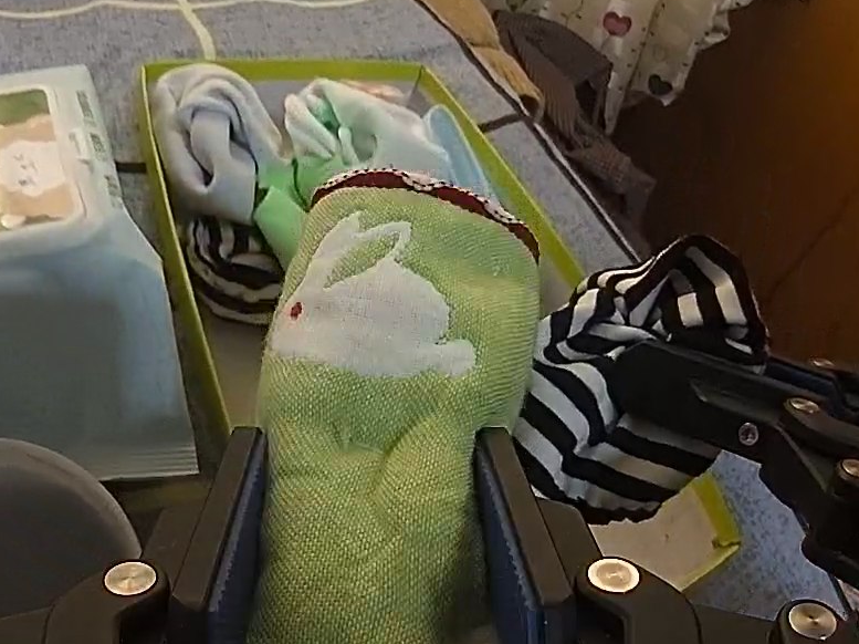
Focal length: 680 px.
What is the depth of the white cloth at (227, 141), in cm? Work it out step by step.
True size ≈ 4.3 cm
Opposite edges: (160, 158), (277, 130)
Apparent size = √((277 - 160)² + (158 - 130)²) = 120 px
Distance from the camera = focal length · true size / apparent size = 680 · 4.3 / 120 = 24.4 cm
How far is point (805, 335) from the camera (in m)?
0.841
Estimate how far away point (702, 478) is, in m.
0.213
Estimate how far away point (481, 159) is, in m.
0.317
